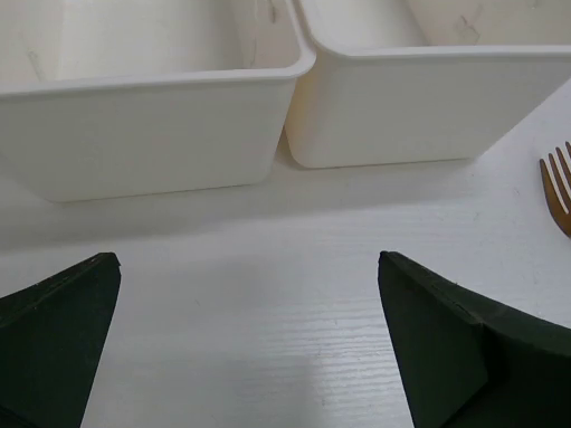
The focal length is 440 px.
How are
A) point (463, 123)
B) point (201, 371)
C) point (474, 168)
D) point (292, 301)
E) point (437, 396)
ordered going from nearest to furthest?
1. point (437, 396)
2. point (201, 371)
3. point (292, 301)
4. point (463, 123)
5. point (474, 168)

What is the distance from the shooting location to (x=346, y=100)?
7.80 inches

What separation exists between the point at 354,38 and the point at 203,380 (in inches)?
9.62

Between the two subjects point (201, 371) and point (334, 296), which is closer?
point (201, 371)

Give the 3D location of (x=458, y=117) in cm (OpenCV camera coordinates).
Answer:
(8.8, -4.9, 22.8)

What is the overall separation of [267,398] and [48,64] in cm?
23.1

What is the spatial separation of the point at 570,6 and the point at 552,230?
0.115m

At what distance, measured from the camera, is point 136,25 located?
11.59 inches

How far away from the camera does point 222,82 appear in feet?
0.542

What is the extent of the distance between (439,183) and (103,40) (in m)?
0.233

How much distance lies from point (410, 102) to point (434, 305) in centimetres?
13.1

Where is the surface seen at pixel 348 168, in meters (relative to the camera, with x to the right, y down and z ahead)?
(0.036, -0.027, 0.257)

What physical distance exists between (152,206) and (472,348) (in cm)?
18.2

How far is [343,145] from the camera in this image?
23.3 centimetres

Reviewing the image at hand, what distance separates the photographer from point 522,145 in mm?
280

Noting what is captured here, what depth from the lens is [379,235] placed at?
236 millimetres

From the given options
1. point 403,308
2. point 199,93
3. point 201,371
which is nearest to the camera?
point 403,308

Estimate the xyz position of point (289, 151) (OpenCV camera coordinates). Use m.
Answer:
(0.002, -0.037, 0.256)

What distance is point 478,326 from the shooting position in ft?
0.275

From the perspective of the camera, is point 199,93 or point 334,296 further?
point 334,296

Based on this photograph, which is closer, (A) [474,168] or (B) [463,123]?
(B) [463,123]

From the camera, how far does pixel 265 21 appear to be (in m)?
0.217

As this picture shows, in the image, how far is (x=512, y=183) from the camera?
10.41 inches
